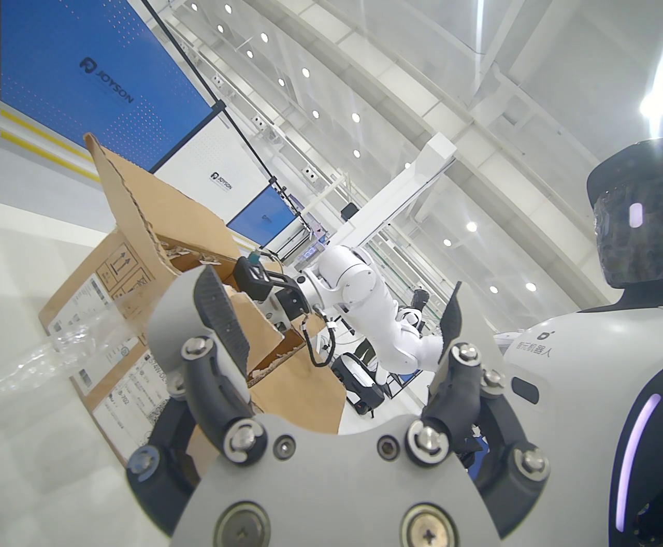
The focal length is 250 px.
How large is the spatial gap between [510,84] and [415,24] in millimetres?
1975

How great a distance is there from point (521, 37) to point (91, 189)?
18.023ft

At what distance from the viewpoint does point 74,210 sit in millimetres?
1428

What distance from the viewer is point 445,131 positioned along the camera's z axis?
14.955ft

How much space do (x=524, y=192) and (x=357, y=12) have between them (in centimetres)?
479.7

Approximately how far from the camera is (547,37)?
2.98 meters

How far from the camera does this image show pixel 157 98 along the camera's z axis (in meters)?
1.80

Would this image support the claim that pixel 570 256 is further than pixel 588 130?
Yes

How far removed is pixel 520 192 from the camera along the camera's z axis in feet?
14.33

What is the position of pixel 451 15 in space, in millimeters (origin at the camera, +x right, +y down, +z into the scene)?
(1803, -4075, 3556)

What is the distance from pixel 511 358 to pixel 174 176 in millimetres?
2984

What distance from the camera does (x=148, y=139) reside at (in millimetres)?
2019

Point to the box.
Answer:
(129, 270)

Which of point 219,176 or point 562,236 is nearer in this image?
point 219,176

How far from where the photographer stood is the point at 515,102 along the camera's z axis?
391.5 cm

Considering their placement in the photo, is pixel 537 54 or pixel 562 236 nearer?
pixel 537 54

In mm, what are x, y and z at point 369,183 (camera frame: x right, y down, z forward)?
(947, -2608, 7098)

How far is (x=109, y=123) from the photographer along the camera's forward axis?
171.5 cm
